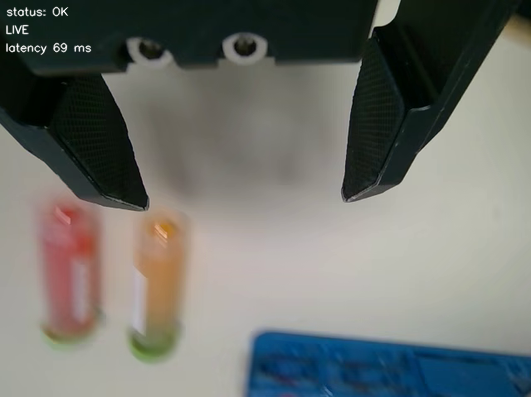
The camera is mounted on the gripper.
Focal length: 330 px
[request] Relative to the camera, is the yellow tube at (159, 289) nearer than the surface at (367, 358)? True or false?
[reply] True
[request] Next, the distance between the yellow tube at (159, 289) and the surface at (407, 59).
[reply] 174 millimeters
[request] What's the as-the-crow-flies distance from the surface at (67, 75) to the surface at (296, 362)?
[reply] 232 millimeters
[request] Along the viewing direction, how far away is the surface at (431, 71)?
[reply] 58 millimeters
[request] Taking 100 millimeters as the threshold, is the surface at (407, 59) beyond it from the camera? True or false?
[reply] False
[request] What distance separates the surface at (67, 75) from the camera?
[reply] 66 millimeters
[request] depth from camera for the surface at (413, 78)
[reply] 62 millimeters
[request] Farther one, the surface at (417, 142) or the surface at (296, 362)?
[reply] The surface at (296, 362)
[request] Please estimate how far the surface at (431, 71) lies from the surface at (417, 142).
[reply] 14 millimeters
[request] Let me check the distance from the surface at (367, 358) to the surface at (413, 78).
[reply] 233 millimeters
